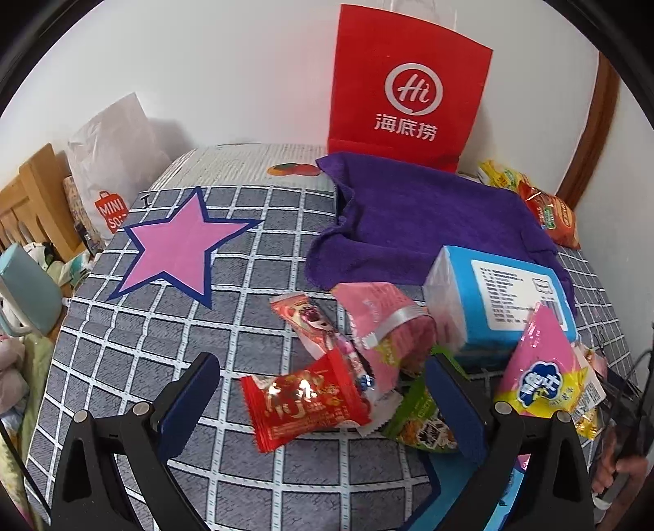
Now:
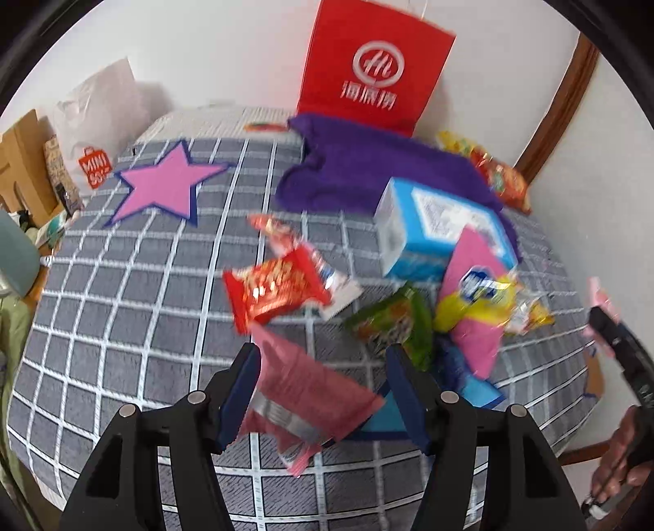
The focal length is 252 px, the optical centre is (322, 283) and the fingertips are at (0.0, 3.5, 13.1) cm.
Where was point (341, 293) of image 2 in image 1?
[381, 408]
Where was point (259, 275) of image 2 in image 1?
[284, 390]
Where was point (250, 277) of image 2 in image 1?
[273, 391]
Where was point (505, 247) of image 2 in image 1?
[568, 318]
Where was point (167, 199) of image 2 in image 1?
[179, 267]
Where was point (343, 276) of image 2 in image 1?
[385, 387]
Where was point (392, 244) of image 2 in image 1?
[448, 335]
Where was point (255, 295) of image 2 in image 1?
[279, 412]
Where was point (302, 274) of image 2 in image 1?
[336, 389]
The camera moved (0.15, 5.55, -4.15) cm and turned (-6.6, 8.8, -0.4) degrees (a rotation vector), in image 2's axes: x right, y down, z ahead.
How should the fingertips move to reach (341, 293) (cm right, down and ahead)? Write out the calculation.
Same point in image 1: (381, 408)
Lens distortion: too large to triangulate
Depth by eye ≈ 20.6 cm
Right of the camera = (x - centre x) * depth / focal length = (341 - 322) * 20.6 / 252 = 1.6 cm
Down from the camera = (y - centre y) * depth / focal length = (293 - 283) * 20.6 / 252 = 0.8 cm
From the fingertips = (right, down, depth) - fingertips = (1.6, 0.8, 20.6) - (0.0, 3.5, 13.1) = (1.6, -2.7, 7.5) cm
Between the fingers? no
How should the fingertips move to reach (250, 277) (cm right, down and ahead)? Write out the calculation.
Same point in image 1: (273, 391)
Lens distortion: too large to triangulate
Depth by eye ≈ 19.0 cm
Right of the camera ≈ -5.6 cm
Down from the camera ≈ -0.4 cm
From the fingertips = (right, down, depth) - fingertips = (-5.6, -0.4, 19.0) - (0.0, 3.5, 13.1) = (-5.6, -3.9, 5.9) cm
Between the fingers? no
